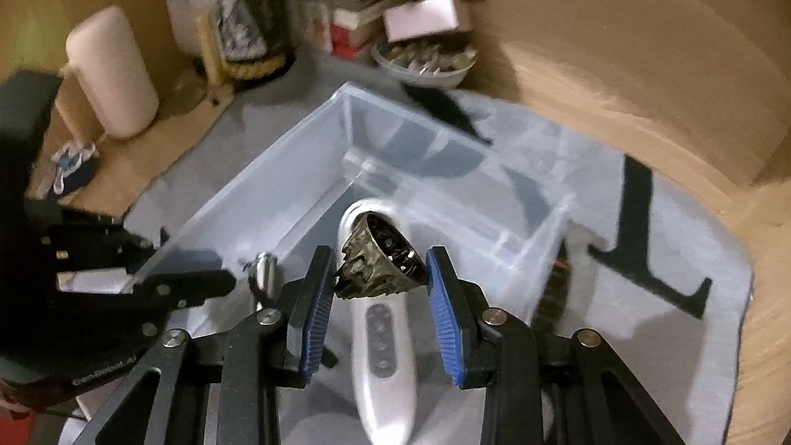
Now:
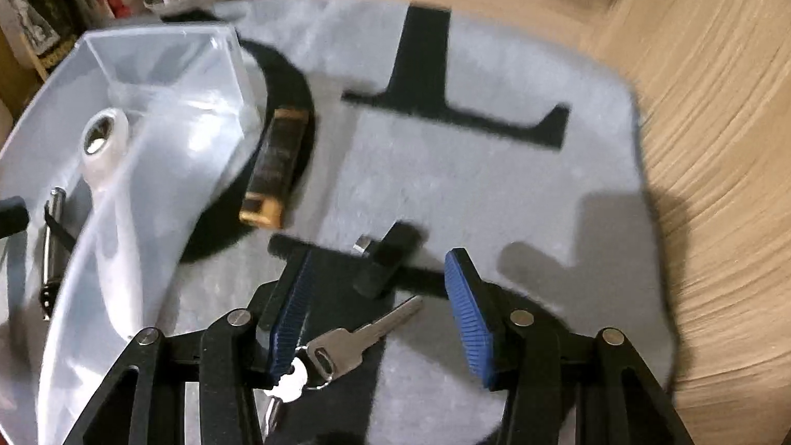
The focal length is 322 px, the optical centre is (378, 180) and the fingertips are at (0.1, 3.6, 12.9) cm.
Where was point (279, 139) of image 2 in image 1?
[553, 288]
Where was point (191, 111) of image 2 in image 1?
[461, 225]
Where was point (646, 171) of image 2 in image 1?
[742, 338]
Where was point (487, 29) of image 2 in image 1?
[674, 195]
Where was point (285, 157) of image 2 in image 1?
[557, 305]
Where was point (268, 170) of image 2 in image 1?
[545, 315]
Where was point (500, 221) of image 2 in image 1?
[661, 372]
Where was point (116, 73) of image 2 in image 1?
[359, 140]
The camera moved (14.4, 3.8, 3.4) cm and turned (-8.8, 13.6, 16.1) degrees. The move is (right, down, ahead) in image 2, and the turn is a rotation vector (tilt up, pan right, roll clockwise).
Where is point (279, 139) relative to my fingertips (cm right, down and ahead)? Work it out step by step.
Match in image 1: (553, 288)
Lens distortion: too large to triangulate
Depth ~ 19.1 cm
Right of the camera ~ -6.2 cm
Down from the camera ~ -2.5 cm
Offset = (right, down, depth) - fingertips = (-6.2, -2.5, 19.1) - (0.1, 3.6, 12.9) = (-6.3, -6.1, 6.2) cm
Is that point where the fingertips would close? no
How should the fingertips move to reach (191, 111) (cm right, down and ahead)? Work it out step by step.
Match in image 1: (461, 225)
Lens distortion: too large to triangulate
Depth ~ 20.2 cm
Right of the camera ~ -13.7 cm
Down from the camera ~ -5.0 cm
Offset = (right, down, depth) - fingertips = (-13.7, -5.0, 20.2) - (0.1, 3.6, 12.9) = (-13.8, -8.6, 7.3) cm
Is that point where the fingertips would close? no
